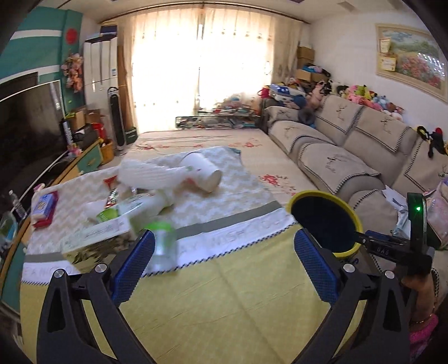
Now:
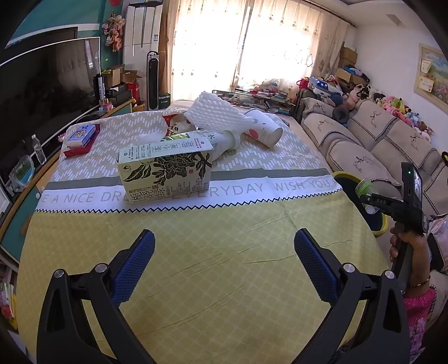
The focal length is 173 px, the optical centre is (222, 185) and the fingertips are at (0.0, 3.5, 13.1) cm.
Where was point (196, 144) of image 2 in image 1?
[116, 226]
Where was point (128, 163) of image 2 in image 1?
[68, 252]
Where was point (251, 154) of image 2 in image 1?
[189, 206]
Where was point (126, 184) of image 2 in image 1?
[75, 265]
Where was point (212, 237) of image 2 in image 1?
[149, 304]
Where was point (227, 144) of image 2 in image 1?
[160, 205]
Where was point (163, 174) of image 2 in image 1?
[98, 255]
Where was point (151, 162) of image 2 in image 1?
[84, 249]
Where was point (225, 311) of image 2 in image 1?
out of view
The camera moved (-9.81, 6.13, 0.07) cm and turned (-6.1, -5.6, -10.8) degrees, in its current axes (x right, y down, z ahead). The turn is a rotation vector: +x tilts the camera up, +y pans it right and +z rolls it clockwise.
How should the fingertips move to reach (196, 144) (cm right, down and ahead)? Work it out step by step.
Same point in image 1: (116, 226)
Lens distortion: too large to triangulate
Depth ≈ 22.1 cm
Right of the camera ≈ -3.4 cm
Down from the camera ≈ -5.5 cm
Offset = (right, down, depth) − fingertips = (-3.4, -5.5, 22.1) − (0.0, 3.5, 13.1) = (-3.4, -9.0, 9.0) cm
Would the fingertips close on that exact spot? no
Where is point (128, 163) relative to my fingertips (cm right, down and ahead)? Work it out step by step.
Same point in image 1: (68, 252)
Lens distortion: too large to triangulate
Depth ≈ 18.3 cm
Right of the camera ≈ -11.3 cm
Down from the camera ≈ -2.7 cm
Offset = (right, down, depth) − fingertips = (-11.3, -2.7, 18.3) − (0.0, 3.5, 13.1) = (-11.3, -6.2, 5.2) cm
Would the fingertips close on that exact spot? no
